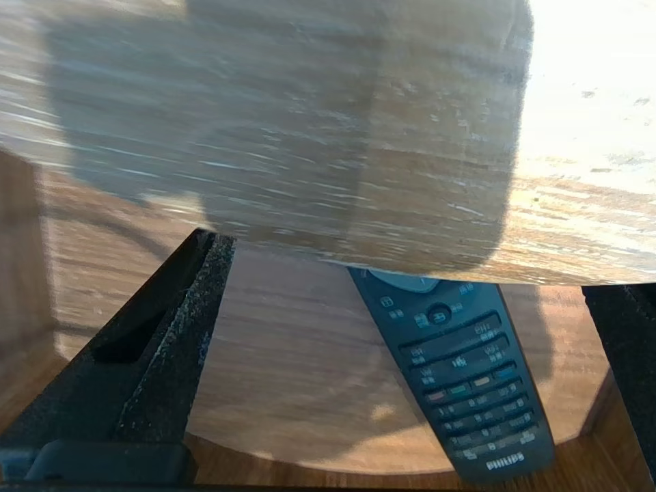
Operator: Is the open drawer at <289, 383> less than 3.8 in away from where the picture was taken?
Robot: no
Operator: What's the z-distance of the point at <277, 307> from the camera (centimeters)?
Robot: 19.1 cm
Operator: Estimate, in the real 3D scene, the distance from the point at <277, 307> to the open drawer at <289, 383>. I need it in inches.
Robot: 1.5 in
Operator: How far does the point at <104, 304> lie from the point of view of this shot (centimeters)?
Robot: 20.0 cm
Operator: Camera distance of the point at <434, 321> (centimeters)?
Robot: 16.2 cm
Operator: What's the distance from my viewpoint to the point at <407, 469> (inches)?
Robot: 8.5 in
